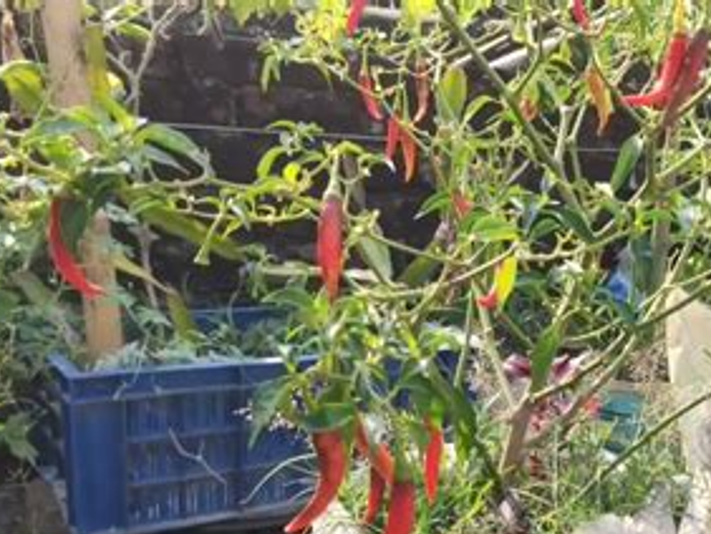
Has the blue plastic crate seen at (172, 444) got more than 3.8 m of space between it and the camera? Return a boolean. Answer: false
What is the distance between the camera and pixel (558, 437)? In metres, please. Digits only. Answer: 1.7
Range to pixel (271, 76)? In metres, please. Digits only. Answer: 2.8
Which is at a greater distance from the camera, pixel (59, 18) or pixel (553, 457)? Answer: pixel (59, 18)
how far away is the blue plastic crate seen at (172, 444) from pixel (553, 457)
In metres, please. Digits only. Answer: 0.7
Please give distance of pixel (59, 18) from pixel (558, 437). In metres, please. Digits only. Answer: 0.9
